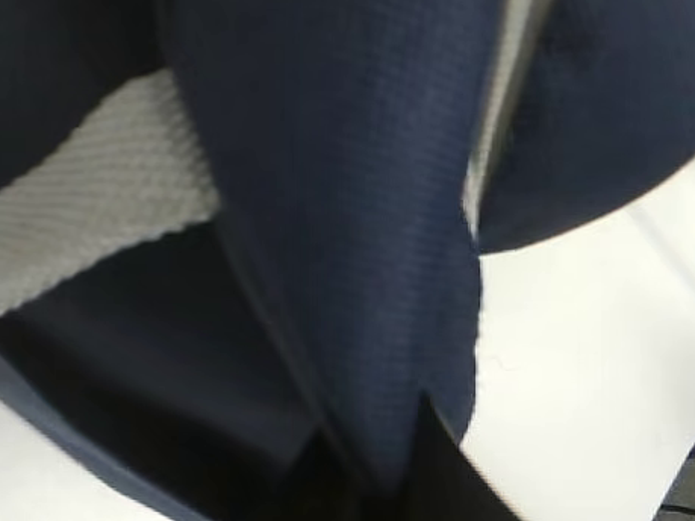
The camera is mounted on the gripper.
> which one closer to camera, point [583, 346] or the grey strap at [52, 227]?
The grey strap at [52, 227].
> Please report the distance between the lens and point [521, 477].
Roughly 35.6 centimetres.
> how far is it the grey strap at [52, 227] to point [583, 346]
Roughly 33.7 centimetres.
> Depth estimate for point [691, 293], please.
Roughly 43.3 centimetres.
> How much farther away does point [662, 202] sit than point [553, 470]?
Roughly 7.2 centimetres.
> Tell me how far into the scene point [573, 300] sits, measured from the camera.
Roughly 39.0 centimetres.
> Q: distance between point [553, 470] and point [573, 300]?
Roughly 8.8 centimetres.
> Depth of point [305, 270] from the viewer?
Roughly 9.5 centimetres.
